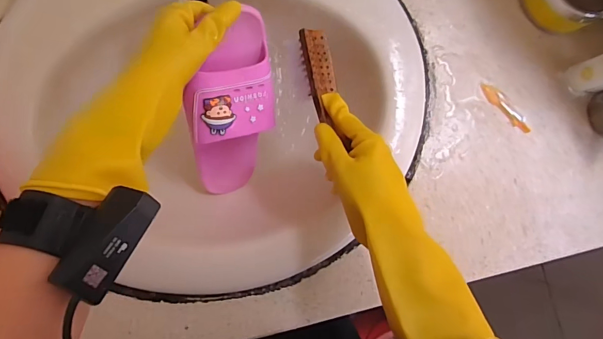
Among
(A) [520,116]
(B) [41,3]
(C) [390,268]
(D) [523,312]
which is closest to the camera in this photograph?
(C) [390,268]

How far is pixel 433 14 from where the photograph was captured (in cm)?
47.2

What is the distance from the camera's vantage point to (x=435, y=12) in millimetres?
474

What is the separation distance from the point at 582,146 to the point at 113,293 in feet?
1.878

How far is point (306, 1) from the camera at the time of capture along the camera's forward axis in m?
0.445

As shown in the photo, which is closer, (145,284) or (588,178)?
(145,284)

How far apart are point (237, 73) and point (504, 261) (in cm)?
37.8

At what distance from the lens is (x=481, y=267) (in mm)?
468

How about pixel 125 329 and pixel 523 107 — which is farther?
pixel 523 107

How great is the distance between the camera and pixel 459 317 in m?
0.311

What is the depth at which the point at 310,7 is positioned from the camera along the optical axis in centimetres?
44.8

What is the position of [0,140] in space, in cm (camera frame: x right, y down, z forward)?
(-32.7, -3.2, 39.1)

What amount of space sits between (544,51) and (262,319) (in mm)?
476

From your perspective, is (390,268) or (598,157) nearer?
(390,268)

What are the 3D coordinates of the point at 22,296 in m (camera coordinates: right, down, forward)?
(-0.163, 0.074, 0.218)

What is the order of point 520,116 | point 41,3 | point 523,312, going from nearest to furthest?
1. point 41,3
2. point 520,116
3. point 523,312

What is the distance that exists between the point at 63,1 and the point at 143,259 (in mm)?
303

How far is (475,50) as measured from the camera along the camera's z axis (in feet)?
1.579

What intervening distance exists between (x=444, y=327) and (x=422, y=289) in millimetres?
29

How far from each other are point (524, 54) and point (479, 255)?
0.256 metres

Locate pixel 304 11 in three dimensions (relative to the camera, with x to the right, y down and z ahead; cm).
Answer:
(0.3, -19.2, 45.0)

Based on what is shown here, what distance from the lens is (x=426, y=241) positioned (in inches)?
13.05

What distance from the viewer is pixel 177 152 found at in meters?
0.503
